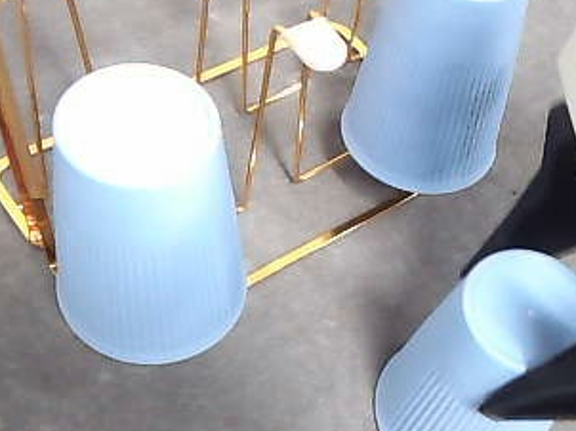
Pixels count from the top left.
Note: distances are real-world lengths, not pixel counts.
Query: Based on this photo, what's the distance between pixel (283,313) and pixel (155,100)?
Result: Approx. 162 millimeters
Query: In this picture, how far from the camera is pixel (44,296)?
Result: Approx. 432 millimeters
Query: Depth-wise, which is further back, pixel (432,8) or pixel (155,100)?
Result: Pixel (432,8)
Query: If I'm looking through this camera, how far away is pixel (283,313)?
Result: Approx. 441 millimeters
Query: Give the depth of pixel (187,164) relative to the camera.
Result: Approx. 303 millimeters
